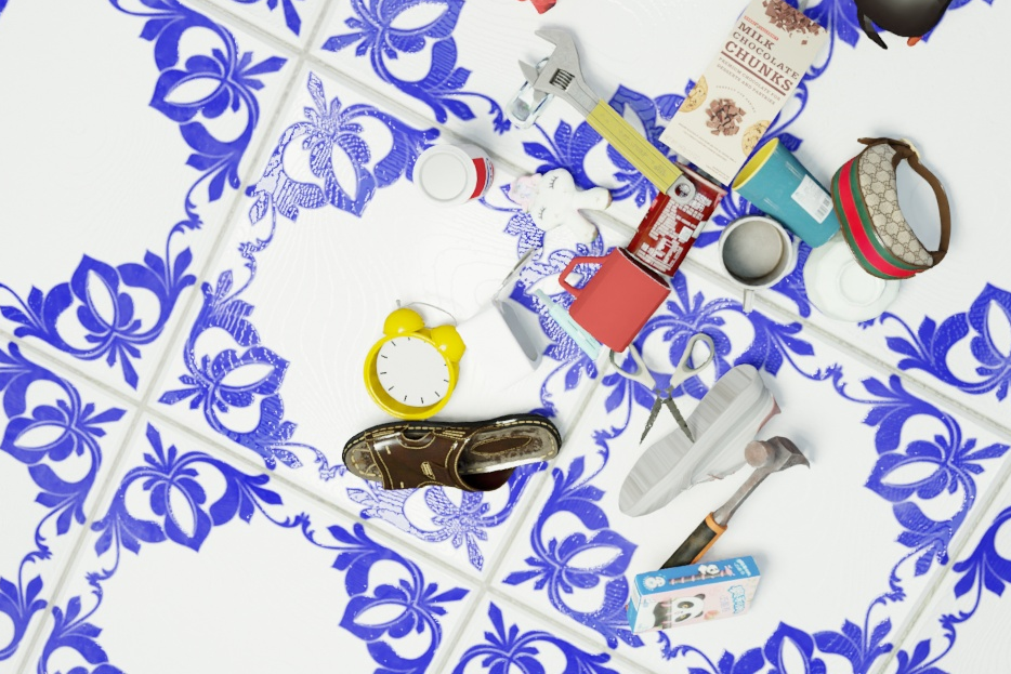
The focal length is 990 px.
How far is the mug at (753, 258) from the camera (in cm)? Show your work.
Edges: (767, 216), (746, 312)
Real size parallel to the image plane ≈ 11.5 cm
Apparent size = √((767 - 746)² + (312 - 216)²) = 98 px
Distance from the camera = focal length × real size / apparent size = 990 × 11.5 / 98 = 116.2 cm
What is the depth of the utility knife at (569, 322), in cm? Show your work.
Edges: (535, 289), (599, 357)
Real size parallel to the image plane ≈ 11.1 cm
Apparent size = √((599 - 535)² + (357 - 289)²) = 93 px
Distance from the camera = focal length × real size / apparent size = 990 × 11.1 / 93 = 118.2 cm
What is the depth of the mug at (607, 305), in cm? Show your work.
Edges: (570, 261), (647, 322)
Real size parallel to the image plane ≈ 11.6 cm
Apparent size = √((647 - 570)² + (322 - 261)²) = 98 px
Distance from the camera = focal length × real size / apparent size = 990 × 11.6 / 98 = 117.2 cm
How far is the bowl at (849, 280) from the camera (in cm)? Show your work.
Edges: (809, 253), (883, 312)
Real size parallel to the image plane ≈ 11.1 cm
Apparent size = √((883 - 809)² + (312 - 253)²) = 95 px
Distance from the camera = focal length × real size / apparent size = 990 × 11.1 / 95 = 115.7 cm
